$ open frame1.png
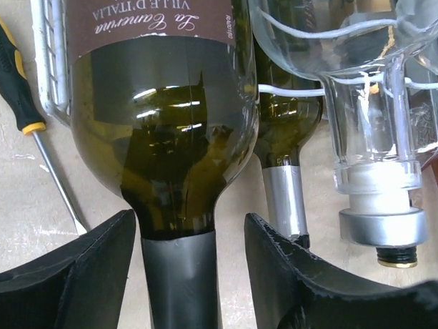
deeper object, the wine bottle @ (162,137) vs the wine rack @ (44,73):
the wine rack
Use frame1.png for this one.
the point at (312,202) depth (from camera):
0.296 m
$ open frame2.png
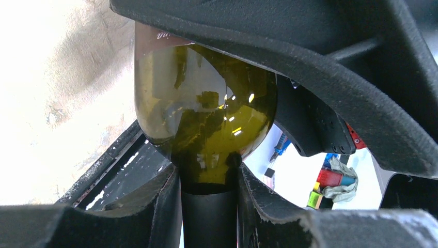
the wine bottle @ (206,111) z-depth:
0.090 m
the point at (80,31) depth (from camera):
0.145 m
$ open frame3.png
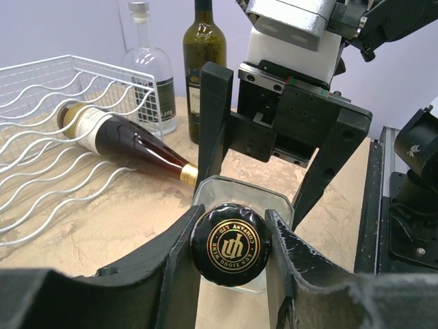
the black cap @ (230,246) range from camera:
0.095 m
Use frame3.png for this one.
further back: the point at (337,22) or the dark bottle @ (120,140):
the dark bottle @ (120,140)
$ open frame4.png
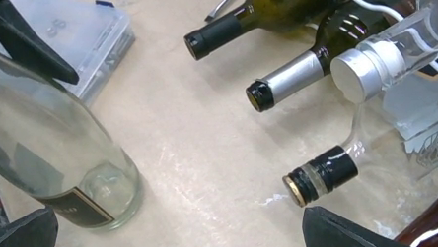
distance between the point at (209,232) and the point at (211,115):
0.125 m
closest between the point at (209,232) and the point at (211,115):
the point at (209,232)
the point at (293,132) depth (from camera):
0.430 m
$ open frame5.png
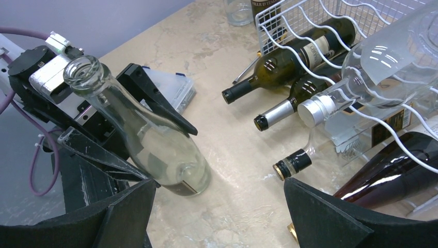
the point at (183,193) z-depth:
0.367 m
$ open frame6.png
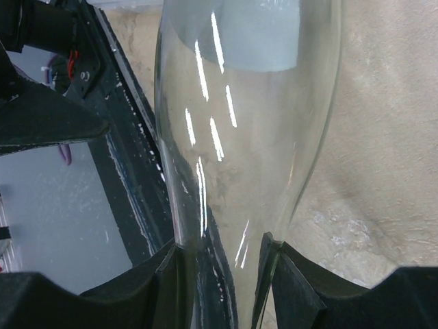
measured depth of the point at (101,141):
0.412 m
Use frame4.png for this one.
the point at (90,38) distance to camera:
0.505 m
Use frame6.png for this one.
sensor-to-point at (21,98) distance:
0.187 m
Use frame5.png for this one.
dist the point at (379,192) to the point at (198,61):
0.500 m
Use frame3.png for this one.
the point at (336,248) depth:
0.370 m
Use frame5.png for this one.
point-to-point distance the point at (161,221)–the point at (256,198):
0.176 m
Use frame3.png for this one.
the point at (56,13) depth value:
0.695 m
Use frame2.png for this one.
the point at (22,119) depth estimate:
0.134 m
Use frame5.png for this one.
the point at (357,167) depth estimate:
0.365 m
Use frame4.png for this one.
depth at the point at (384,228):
0.368 m
